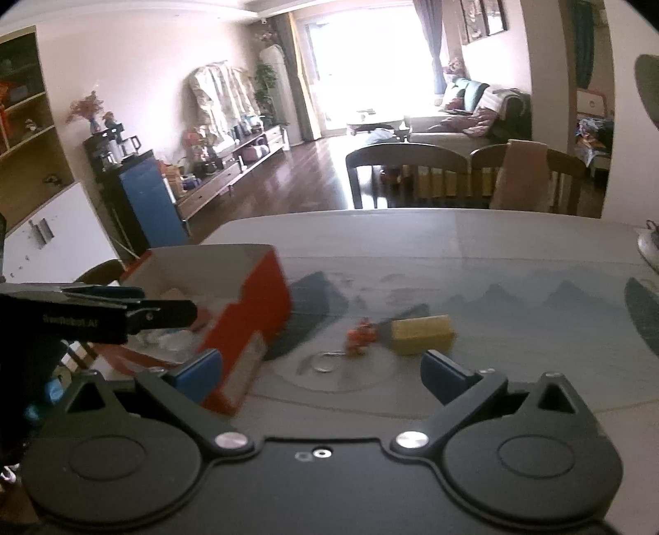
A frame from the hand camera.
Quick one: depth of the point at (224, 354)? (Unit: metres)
Approximately 0.322 metres.
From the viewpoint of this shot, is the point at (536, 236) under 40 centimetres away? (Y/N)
N.
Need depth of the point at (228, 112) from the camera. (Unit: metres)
The camera is 3.350 metres from the point at (228, 112).
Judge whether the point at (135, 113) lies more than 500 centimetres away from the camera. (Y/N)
N.
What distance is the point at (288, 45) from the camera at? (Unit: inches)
Its depth is about 147.5 inches.
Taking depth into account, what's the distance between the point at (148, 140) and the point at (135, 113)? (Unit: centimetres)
My estimate is 32.7 centimetres.
